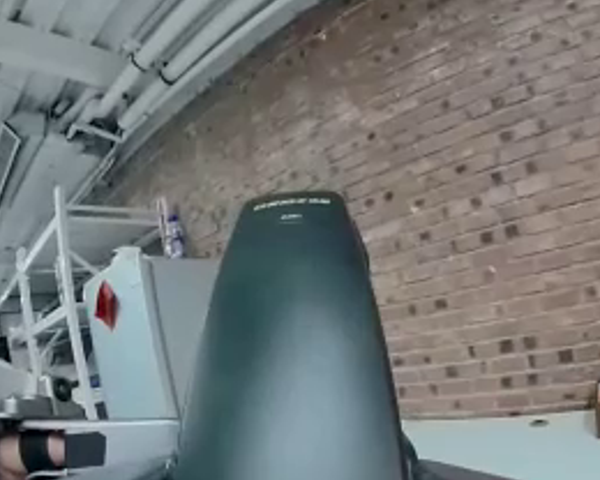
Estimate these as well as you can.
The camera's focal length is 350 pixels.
* **the handset at [291, 455] distance from lens:** 8 centimeters
* **the surface at [428, 153] distance from lens:** 119 centimeters
* **the surface at [465, 38] distance from lens:** 112 centimeters
* **the surface at [441, 91] distance from lens:** 117 centimeters
* **the surface at [220, 72] distance from lens:** 186 centimeters
* **the surface at [229, 61] distance from lens:** 181 centimeters
* **camera range to the surface at [167, 271]:** 120 centimeters
